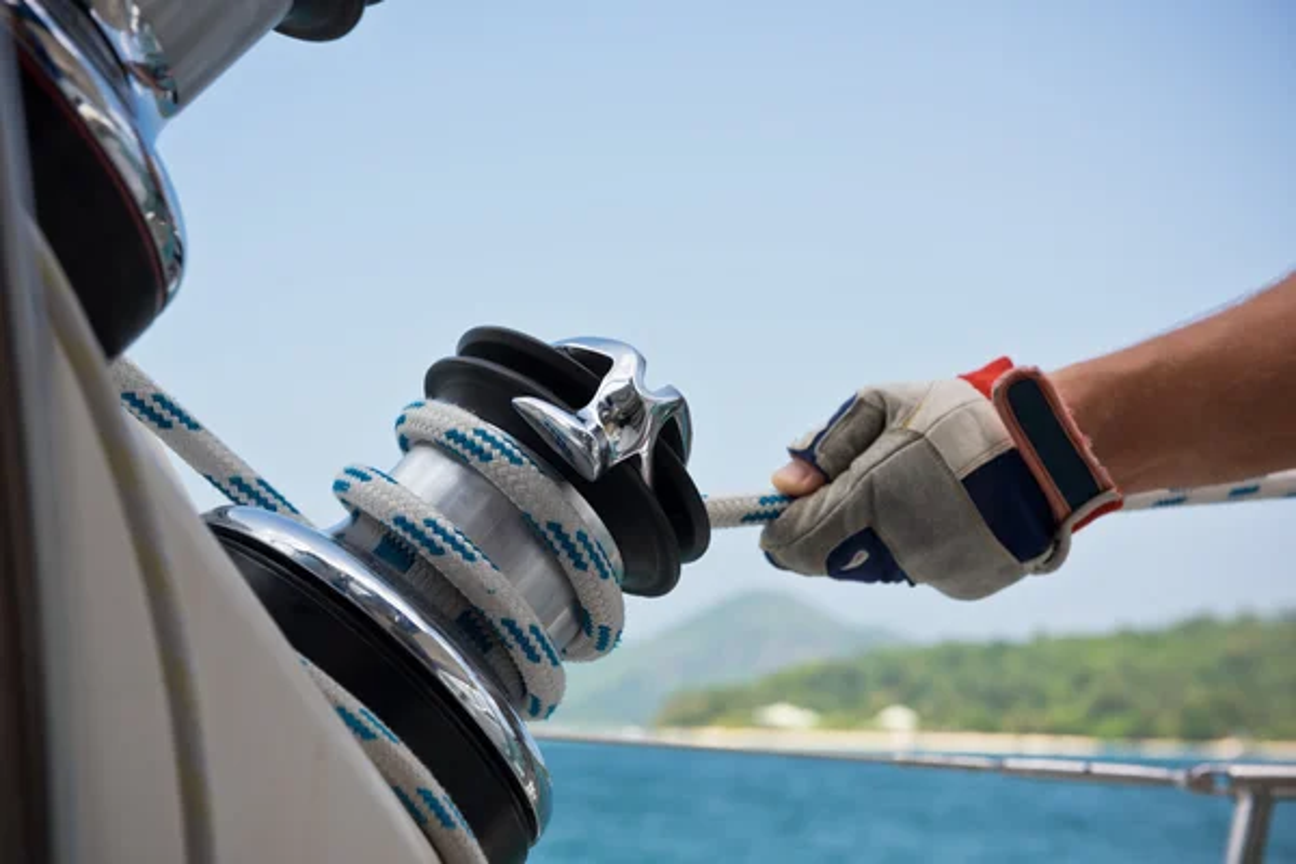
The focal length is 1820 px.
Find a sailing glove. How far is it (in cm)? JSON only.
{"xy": [942, 484], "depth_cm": 72.0}
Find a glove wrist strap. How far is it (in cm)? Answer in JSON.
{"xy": [1050, 448], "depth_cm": 71.6}
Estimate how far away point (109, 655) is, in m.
0.307
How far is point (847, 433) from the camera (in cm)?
75.4
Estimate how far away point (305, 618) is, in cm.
39.2
